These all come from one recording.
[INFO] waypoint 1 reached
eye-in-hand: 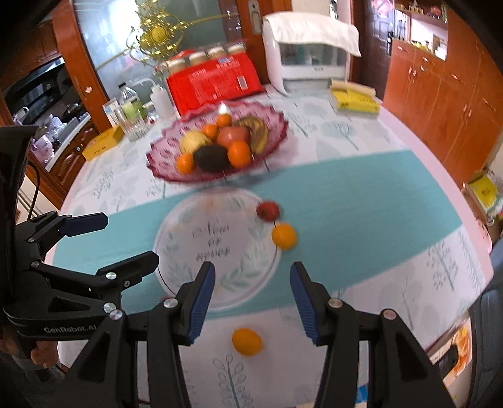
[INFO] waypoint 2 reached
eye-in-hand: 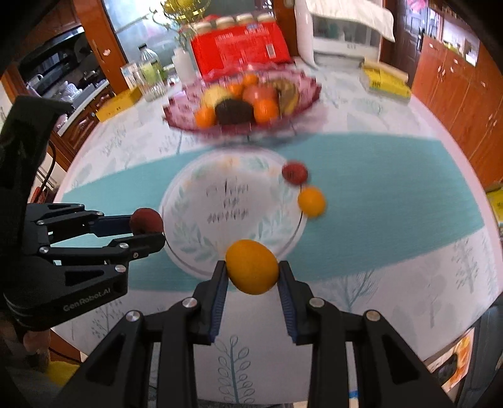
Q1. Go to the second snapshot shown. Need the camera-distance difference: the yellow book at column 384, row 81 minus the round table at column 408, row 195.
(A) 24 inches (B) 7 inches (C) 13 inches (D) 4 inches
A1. (D) 4 inches

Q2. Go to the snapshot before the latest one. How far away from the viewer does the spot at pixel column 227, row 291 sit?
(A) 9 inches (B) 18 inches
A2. (A) 9 inches

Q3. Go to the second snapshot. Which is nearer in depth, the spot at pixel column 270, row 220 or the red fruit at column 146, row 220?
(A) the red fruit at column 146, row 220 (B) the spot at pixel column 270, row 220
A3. (A) the red fruit at column 146, row 220

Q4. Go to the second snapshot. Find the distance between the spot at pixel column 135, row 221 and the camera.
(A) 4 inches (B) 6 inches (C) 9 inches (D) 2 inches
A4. (B) 6 inches

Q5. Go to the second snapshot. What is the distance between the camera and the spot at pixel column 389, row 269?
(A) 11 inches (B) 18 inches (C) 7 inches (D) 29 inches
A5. (C) 7 inches

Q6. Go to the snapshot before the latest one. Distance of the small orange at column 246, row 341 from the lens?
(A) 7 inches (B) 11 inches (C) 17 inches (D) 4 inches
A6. (A) 7 inches

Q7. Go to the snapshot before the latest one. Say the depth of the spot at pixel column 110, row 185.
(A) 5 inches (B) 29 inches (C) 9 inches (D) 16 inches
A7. (D) 16 inches

